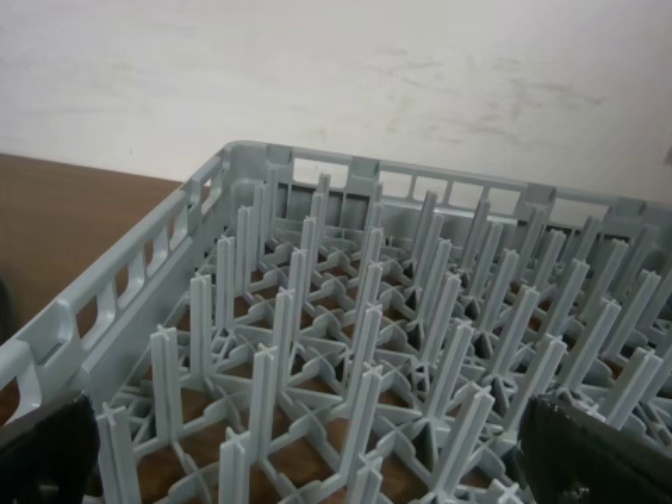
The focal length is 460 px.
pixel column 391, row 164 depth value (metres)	0.528
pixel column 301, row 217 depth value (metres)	0.533
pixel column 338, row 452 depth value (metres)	0.276
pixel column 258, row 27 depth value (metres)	0.553
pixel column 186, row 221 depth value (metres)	0.383
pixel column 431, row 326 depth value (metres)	0.354
